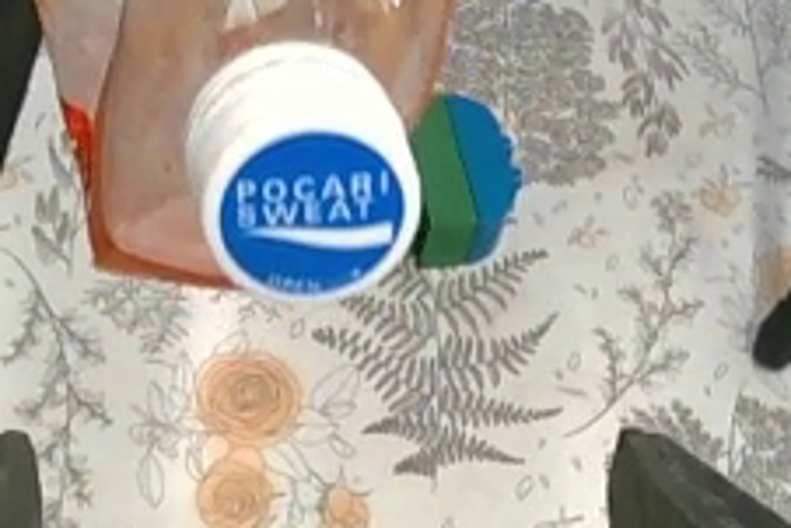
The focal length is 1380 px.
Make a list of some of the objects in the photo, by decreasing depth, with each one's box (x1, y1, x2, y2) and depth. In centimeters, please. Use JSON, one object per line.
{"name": "blue and green object", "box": [413, 94, 522, 269], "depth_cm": 54.6}
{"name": "green toy block", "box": [410, 98, 480, 269], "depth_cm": 53.4}

